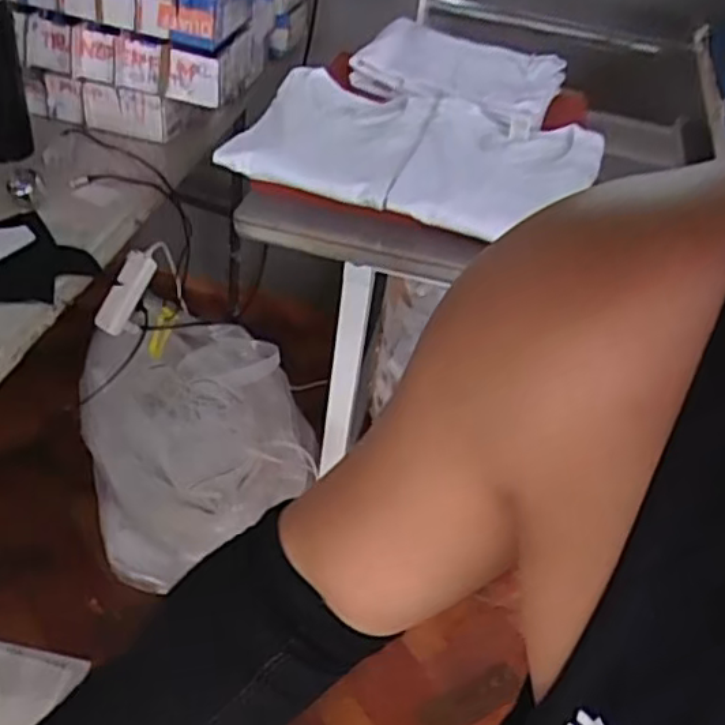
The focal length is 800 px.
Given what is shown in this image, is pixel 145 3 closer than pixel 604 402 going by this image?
No

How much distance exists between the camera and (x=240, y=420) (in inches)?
54.70

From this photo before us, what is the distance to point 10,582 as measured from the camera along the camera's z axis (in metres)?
1.59

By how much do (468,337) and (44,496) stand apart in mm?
1624

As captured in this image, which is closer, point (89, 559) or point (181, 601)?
point (181, 601)

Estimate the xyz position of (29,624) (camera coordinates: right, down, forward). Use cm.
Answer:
(-66.7, 52.5, 157.6)

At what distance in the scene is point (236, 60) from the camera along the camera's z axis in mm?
1273

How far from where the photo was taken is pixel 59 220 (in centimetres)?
112.7

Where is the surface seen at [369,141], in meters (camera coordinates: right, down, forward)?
(0.009, -0.285, 1.047)

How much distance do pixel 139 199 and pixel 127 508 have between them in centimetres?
53.4

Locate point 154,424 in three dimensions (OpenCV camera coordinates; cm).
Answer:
(-34.2, 10.2, 131.2)

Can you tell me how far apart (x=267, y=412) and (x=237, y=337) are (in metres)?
0.20

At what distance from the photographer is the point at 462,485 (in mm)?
297

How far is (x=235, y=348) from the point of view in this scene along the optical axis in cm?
154.2

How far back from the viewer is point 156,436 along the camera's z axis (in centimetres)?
131.8

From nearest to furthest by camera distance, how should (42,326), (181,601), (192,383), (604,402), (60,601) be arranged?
1. (604,402)
2. (181,601)
3. (42,326)
4. (192,383)
5. (60,601)

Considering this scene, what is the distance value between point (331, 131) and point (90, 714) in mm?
814

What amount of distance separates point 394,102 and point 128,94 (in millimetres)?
430

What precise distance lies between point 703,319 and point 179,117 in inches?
47.54

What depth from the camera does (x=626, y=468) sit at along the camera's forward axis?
0.782 feet

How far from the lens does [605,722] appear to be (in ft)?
0.81

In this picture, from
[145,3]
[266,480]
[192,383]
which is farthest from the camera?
[192,383]
